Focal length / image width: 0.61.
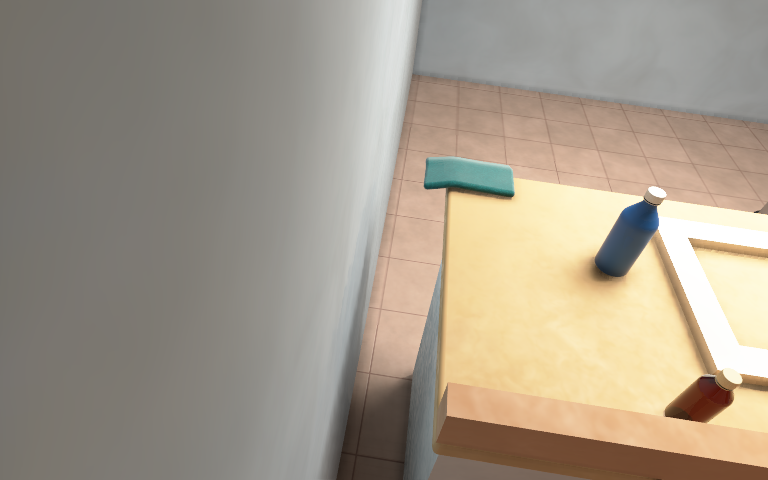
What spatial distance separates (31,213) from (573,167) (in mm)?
3028

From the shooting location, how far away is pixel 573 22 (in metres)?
3.145

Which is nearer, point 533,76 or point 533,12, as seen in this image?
point 533,12

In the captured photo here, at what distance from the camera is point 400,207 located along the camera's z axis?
8.020 feet

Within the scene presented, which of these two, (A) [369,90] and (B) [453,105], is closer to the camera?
(A) [369,90]

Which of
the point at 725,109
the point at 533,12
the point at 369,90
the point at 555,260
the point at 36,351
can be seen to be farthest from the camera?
the point at 725,109

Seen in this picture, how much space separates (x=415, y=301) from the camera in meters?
2.019

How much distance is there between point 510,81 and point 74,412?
3708mm

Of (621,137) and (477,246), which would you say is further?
(621,137)

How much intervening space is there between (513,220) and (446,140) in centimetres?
195.2

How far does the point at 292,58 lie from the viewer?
0.938 feet

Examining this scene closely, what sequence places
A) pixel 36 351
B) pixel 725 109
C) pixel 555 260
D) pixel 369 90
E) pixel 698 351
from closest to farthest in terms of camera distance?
pixel 36 351, pixel 369 90, pixel 698 351, pixel 555 260, pixel 725 109

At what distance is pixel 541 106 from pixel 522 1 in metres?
0.700

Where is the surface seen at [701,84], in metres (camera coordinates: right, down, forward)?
(2.237, -1.096, 3.321)

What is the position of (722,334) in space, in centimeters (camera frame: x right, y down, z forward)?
(61.5, 17.2, 85.6)

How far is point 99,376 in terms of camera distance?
0.137m

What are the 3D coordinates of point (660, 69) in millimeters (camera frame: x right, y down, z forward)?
(1927, -1188, 3285)

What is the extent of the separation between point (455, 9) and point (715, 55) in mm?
1779

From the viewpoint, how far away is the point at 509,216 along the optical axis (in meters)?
1.077

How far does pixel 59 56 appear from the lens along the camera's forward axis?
4.09 inches

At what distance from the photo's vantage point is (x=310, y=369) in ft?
1.837

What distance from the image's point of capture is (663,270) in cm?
99.6

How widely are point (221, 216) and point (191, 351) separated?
0.196 ft
